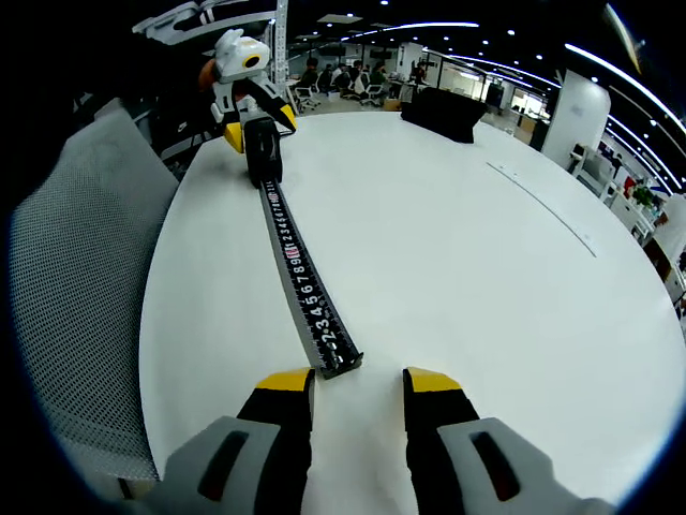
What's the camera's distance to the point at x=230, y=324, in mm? 147
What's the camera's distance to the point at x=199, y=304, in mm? 156
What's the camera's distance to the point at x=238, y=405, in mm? 110
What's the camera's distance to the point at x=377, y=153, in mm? 359
